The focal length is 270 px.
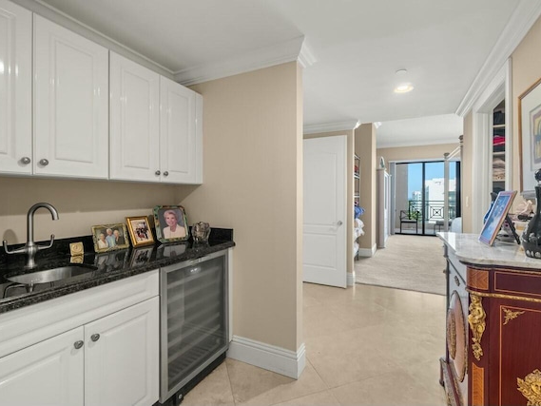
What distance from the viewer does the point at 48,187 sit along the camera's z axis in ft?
5.82

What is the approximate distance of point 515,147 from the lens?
169 centimetres

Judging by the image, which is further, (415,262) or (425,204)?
(425,204)

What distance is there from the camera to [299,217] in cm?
204

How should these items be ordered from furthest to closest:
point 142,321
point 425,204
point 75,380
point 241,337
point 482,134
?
point 425,204 > point 482,134 > point 241,337 > point 142,321 > point 75,380

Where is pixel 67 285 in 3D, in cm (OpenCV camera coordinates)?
(-87, 35, 119)

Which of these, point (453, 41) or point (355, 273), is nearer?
point (453, 41)

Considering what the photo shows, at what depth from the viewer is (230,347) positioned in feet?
7.26

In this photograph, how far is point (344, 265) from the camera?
3785 mm

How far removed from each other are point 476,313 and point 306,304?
2346 mm

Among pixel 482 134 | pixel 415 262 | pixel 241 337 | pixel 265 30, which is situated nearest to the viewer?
pixel 265 30

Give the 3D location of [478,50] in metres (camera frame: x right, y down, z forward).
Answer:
(1.62, -1.18, 2.00)

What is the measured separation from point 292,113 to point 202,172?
0.94 metres

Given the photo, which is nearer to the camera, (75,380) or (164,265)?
(75,380)

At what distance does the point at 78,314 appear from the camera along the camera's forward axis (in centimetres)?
126

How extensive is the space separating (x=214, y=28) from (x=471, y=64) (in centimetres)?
213

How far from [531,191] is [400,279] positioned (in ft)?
9.87

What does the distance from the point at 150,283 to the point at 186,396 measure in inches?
33.3

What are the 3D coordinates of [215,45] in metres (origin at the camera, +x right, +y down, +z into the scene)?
(-0.41, -1.18, 2.01)

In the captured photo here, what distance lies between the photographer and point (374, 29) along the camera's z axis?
178 cm

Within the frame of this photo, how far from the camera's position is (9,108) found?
1.32 m

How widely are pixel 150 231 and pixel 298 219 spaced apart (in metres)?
1.21

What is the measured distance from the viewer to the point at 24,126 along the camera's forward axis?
136cm
